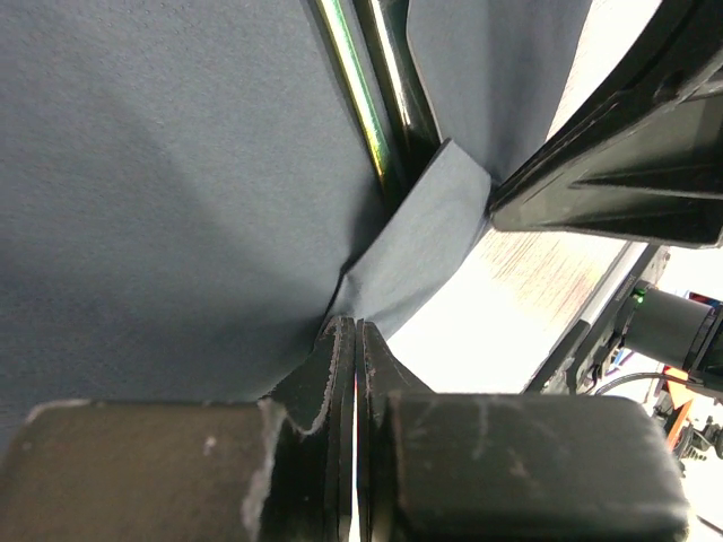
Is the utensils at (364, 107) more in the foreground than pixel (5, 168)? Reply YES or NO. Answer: NO.
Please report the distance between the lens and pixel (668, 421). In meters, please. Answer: 2.570 metres.
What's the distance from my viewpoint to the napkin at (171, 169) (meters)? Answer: 0.099 metres.
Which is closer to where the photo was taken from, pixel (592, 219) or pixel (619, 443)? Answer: Pixel (619, 443).
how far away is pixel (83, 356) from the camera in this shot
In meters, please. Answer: 0.099 metres.
